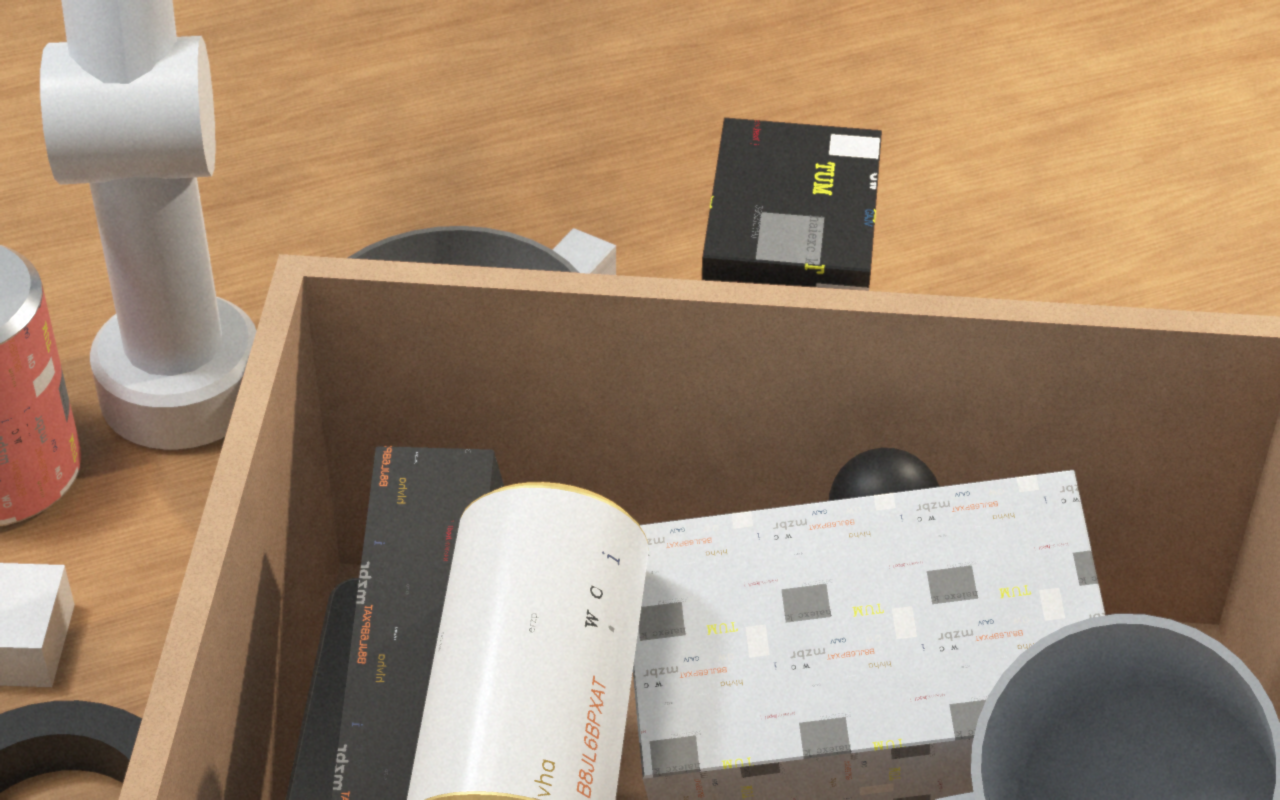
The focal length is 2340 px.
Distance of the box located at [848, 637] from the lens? 802 mm
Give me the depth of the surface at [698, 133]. 1231 mm
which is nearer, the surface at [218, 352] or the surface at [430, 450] the surface at [430, 450]
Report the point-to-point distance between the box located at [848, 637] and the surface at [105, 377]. 408 mm
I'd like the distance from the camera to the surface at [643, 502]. 969 mm
